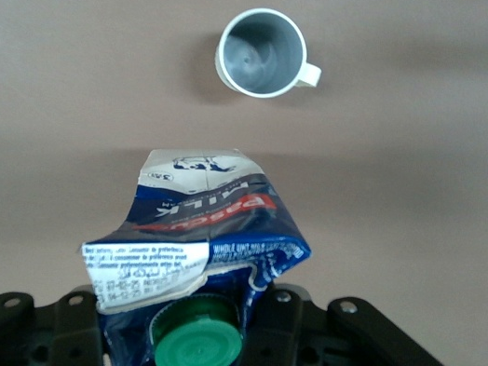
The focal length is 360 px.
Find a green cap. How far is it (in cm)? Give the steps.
Position in the image: (196, 350)
Opposite edges: (151, 329), (238, 329)
Size in the image = 238 - 151 = 87 px
True size: about 2.7 cm
Distance from the camera = focal length * true size / size in the image = 360 * 2.7 / 87 = 11.2 cm
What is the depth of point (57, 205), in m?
0.437
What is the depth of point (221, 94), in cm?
43.3
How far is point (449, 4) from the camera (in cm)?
44.0
